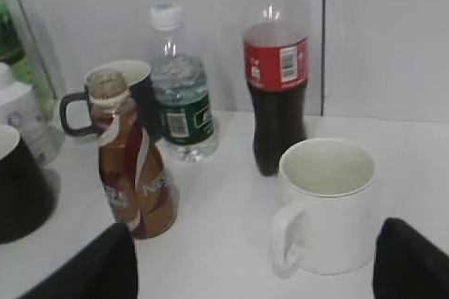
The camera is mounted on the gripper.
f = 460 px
To grasp the cup near (x=325, y=227), what opening width is needed?
[a] 11.6 inches
[b] 5.7 inches
[c] 2.8 inches
[d] 1.4 inches
=> [c]
Before I do anything, I need to know how wide the bottle near (x=179, y=79) is.
[a] 4.3 inches
[b] 1.5 inches
[c] 3.0 inches
[d] 2.2 inches
=> [d]
The bottle near (x=179, y=79) length?
[a] 6.7 inches
[b] 4.7 inches
=> [a]
Longest visible extent of the cup near (x=325, y=227)?
[a] 9.7 inches
[b] 14.3 inches
[c] 4.5 inches
[d] 6.6 inches
=> [c]
Please estimate how far the cup near (x=325, y=227) lies from the bottle near (x=179, y=79).
[a] 3.1 inches
[b] 8.9 inches
[c] 15.0 inches
[d] 5.2 inches
=> [b]
